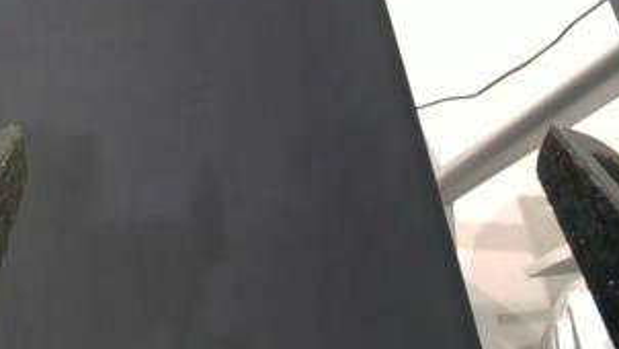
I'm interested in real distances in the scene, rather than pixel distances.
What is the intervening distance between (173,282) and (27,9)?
0.189m

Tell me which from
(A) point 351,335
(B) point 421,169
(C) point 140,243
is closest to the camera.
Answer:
(C) point 140,243

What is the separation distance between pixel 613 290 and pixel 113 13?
37.0cm

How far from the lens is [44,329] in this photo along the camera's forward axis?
0.326 metres

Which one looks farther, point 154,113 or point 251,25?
point 251,25

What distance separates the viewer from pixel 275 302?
0.384 m

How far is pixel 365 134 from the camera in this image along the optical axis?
0.457 meters

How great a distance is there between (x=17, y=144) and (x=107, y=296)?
253 mm

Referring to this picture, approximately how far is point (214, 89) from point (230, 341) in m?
0.158

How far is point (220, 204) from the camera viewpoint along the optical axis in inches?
15.48

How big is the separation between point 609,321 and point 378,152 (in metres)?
0.347

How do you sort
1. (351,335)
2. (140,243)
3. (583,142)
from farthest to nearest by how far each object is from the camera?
1. (351,335)
2. (140,243)
3. (583,142)

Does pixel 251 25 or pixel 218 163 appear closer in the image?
pixel 218 163

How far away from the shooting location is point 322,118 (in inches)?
17.61

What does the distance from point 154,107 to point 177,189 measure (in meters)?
0.055

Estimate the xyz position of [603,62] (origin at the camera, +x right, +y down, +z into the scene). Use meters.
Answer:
(0.352, -0.136, 0.861)

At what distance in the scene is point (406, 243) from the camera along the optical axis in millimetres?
436

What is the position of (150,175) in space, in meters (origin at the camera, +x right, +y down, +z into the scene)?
(-0.094, 0.001, 0.382)

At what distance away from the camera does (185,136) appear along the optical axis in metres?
0.401

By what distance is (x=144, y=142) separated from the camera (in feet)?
1.273

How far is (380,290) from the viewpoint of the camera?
415 mm

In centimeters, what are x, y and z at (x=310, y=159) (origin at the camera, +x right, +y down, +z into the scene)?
(-0.1, -1.0, 43.1)
